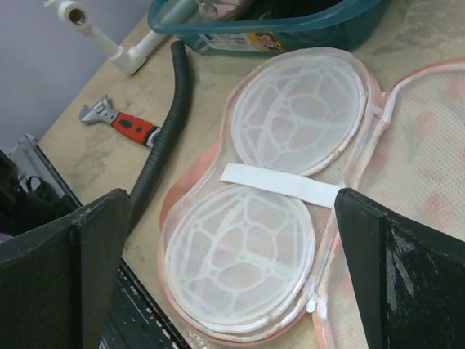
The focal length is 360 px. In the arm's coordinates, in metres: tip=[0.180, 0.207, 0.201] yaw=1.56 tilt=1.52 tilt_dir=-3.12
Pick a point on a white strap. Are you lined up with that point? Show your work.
White strap: at (317, 193)
Spot straight below the gripper: (353, 296)
Error right in the image ≈ -0.012 m
Error up in the image ≈ 0.092 m
Image right, in the arm's axes = (cos(yaw), sin(yaw)) = (cos(1.56), sin(1.56)) = (0.011, 1.000)
Image up, in the arm's axes = (-sin(yaw), cos(yaw)) = (-1.000, 0.011)
Move = error right × image right + error up × image up = -0.012 × (0.011, 1.000) + 0.092 × (-1.000, 0.011) = (-0.092, -0.011) m
Target = tip + move = (0.180, 0.207) + (-0.092, -0.011) = (0.088, 0.196) m
Distance to move = √((-0.092)² + (-0.011)²) = 0.093 m
Lined up (within 0.02 m)? 0.093 ≥ 0.02, so no
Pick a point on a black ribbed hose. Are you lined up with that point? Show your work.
Black ribbed hose: at (177, 115)
Spot straight below the gripper: (353, 296)
Error right in the image ≈ -0.185 m
Error up in the image ≈ 0.256 m
Image right, in the arm's axes = (cos(yaw), sin(yaw)) = (cos(1.56), sin(1.56)) = (0.011, 1.000)
Image up, in the arm's axes = (-sin(yaw), cos(yaw)) = (-1.000, 0.011)
Move = error right × image right + error up × image up = -0.185 × (0.011, 1.000) + 0.256 × (-1.000, 0.011) = (-0.258, -0.182) m
Target = tip + move = (0.180, 0.207) + (-0.258, -0.182) = (-0.078, 0.025) m
Distance to move = √((-0.258)² + (-0.182)²) = 0.316 m
Lined up (within 0.02 m)? 0.316 ≥ 0.02, so no
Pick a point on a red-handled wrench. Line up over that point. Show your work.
Red-handled wrench: at (136, 128)
Spot straight below the gripper: (353, 296)
Error right in the image ≈ -0.265 m
Error up in the image ≈ 0.268 m
Image right, in the arm's axes = (cos(yaw), sin(yaw)) = (cos(1.56), sin(1.56)) = (0.011, 1.000)
Image up, in the arm's axes = (-sin(yaw), cos(yaw)) = (-1.000, 0.011)
Move = error right × image right + error up × image up = -0.265 × (0.011, 1.000) + 0.268 × (-1.000, 0.011) = (-0.271, -0.262) m
Target = tip + move = (0.180, 0.207) + (-0.271, -0.262) = (-0.091, -0.055) m
Distance to move = √((-0.271)² + (-0.262)²) = 0.377 m
Already lined up (within 0.02 m)? 0.377 ≥ 0.02, so no
